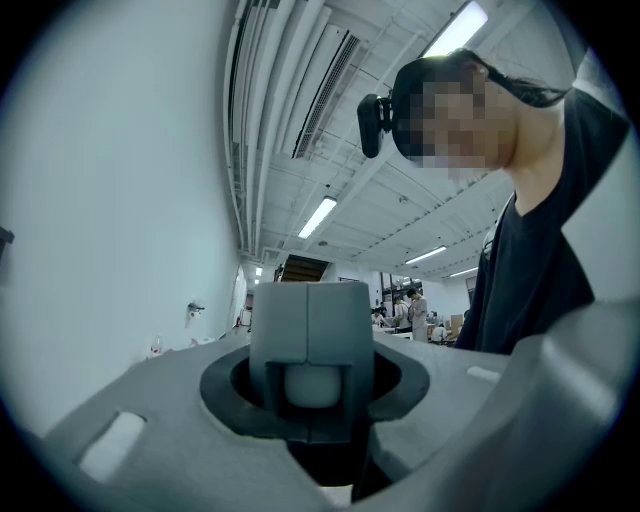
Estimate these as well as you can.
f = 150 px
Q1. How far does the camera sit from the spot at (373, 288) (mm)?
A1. 4327 mm from the camera.

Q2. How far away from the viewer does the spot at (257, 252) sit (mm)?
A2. 3644 mm.

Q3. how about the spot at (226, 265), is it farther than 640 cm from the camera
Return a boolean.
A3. False

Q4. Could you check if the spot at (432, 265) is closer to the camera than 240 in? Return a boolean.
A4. True

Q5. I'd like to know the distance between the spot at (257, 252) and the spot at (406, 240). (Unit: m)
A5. Around 3.649 m.

